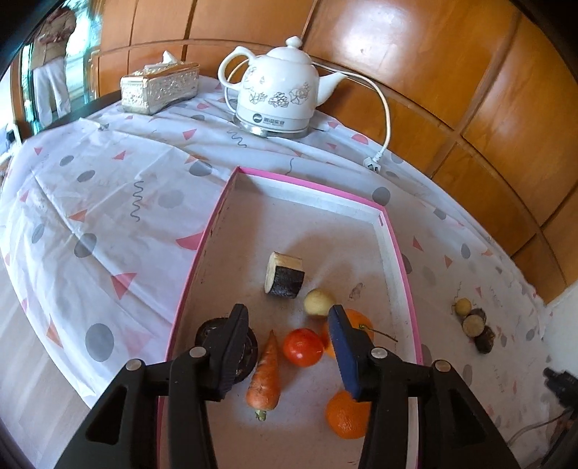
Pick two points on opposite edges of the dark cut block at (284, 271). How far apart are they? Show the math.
Actual span ~ 3.2 cm
Edge pixels: (280, 296), (288, 256)
Span in pixels = sqrt((288 - 280)**2 + (296 - 256)**2) = 41 px
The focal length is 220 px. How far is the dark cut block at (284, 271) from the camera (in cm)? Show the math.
Distance = focal length * actual span / span in pixels = 220 * 3.2 / 41 = 17.2 cm
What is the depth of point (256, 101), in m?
0.308
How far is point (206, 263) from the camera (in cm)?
17.5
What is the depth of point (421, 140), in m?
0.374
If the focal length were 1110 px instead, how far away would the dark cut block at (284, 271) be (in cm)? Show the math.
Distance = focal length * actual span / span in pixels = 1110 * 3.2 / 41 = 86.6 cm
